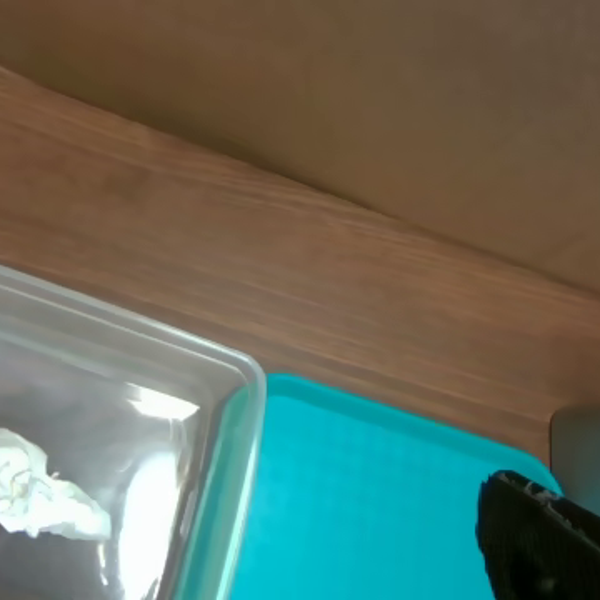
The large teal tray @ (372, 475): left or right of the hand?
right
In order to align with the white tissue, should the arm translate left or right?
left
What's the z-distance of the large teal tray from the camera? (Unit: inches) Round it.
17in
